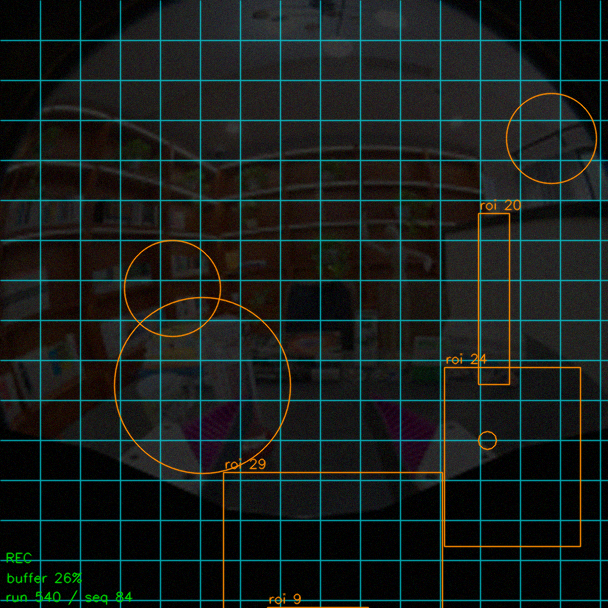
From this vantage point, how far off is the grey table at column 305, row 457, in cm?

26.8

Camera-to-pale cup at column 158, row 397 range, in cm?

26.3

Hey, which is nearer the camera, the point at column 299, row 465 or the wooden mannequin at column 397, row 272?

point at column 299, row 465

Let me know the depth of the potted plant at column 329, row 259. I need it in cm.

224.8

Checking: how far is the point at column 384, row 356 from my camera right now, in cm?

56.6

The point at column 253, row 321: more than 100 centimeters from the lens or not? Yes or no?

yes

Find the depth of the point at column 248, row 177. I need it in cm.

224.0

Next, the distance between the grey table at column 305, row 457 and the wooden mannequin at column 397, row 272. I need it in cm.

39.4

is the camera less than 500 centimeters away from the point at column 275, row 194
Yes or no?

yes

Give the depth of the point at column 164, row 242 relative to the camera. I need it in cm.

163.0

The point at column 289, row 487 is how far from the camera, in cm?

21.5

